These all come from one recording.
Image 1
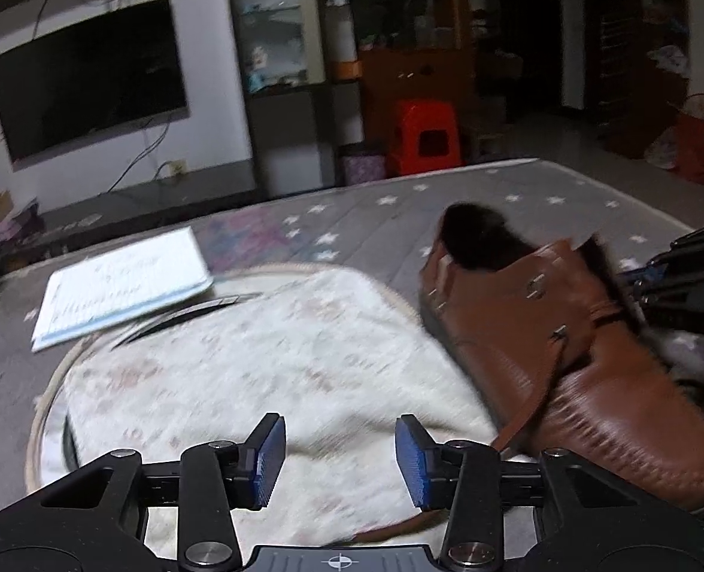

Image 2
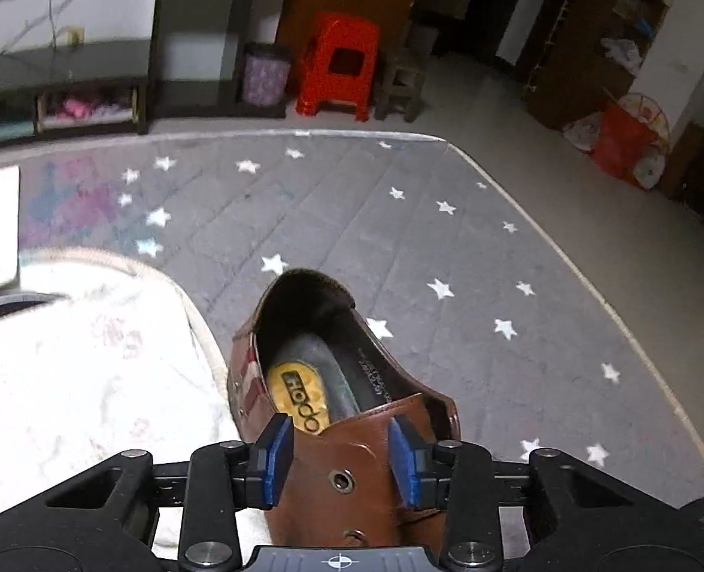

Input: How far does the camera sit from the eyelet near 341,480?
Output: 16.2cm
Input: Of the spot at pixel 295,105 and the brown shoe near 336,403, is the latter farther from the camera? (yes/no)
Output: no
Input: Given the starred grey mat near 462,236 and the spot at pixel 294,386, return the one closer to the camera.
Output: the spot at pixel 294,386
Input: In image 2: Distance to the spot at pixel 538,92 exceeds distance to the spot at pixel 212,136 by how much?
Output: 270.6cm
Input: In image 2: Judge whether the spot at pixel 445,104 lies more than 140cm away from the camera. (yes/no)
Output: yes
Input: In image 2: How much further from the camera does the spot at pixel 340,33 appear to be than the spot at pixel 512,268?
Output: 138.8cm
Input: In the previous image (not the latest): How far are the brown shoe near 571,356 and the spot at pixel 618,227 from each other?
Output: 35.7cm
